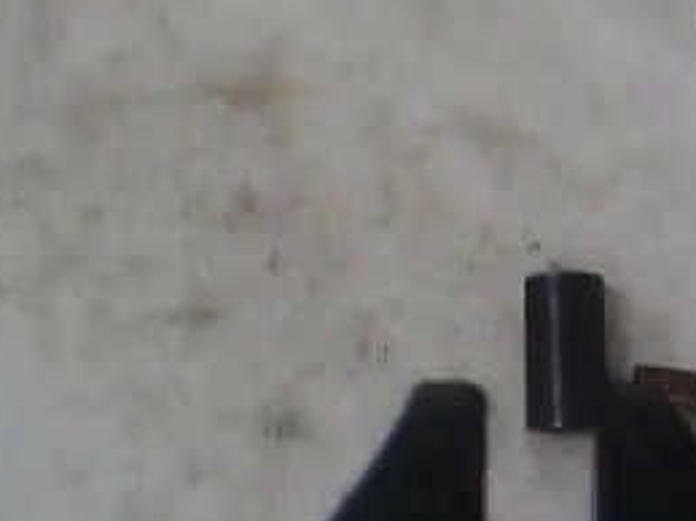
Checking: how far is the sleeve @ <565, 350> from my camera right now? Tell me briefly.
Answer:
I'd say 284 millimetres.
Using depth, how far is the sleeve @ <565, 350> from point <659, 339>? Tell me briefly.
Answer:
It comes to 25 millimetres.
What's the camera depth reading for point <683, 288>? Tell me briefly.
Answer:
That's 294 millimetres.
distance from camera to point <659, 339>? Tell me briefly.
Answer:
Looks like 293 millimetres.
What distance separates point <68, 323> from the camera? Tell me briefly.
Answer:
It's 334 millimetres away.
